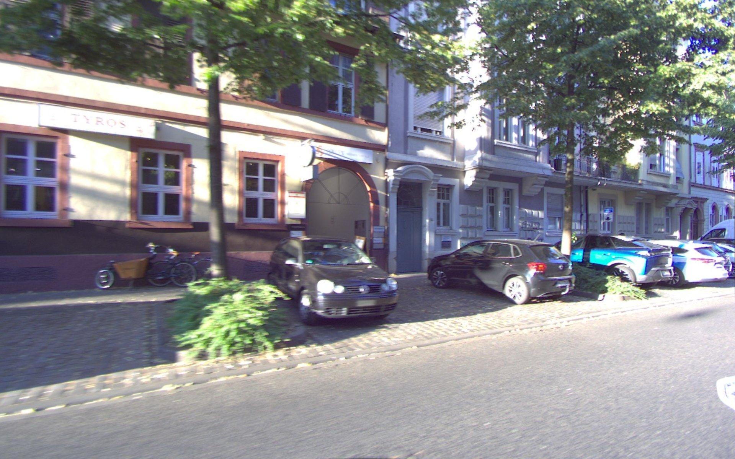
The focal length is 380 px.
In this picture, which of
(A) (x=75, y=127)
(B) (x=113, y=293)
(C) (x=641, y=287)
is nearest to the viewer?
(B) (x=113, y=293)

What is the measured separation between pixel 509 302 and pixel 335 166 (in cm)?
899

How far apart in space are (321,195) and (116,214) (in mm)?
9500

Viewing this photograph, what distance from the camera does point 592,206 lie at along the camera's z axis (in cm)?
2082

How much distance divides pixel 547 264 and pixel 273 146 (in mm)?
8426

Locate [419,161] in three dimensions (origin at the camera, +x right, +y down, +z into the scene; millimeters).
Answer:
(1914, -2643, 14633)

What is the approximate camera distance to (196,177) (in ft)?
35.1

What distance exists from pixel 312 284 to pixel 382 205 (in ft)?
26.4

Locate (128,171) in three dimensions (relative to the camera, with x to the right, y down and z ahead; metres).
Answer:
(-6.31, -1.53, 9.84)

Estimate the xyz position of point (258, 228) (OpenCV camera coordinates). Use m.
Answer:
(-3.42, -0.12, 11.54)

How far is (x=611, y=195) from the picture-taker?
21.9m

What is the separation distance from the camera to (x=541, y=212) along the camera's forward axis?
60.9 feet

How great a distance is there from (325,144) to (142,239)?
6.01 meters

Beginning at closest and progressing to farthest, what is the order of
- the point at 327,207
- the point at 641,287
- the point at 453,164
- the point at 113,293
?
the point at 113,293 < the point at 641,287 < the point at 453,164 < the point at 327,207

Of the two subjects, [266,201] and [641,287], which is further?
[266,201]

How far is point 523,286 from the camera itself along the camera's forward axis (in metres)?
8.61

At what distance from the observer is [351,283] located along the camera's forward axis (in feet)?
20.0

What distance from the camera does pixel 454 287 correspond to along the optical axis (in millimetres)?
10319

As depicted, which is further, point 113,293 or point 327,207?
point 327,207

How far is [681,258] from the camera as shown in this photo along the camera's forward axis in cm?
1221

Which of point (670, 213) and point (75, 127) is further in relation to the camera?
point (670, 213)

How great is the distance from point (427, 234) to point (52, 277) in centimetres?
1147

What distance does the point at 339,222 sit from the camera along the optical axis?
1646 centimetres
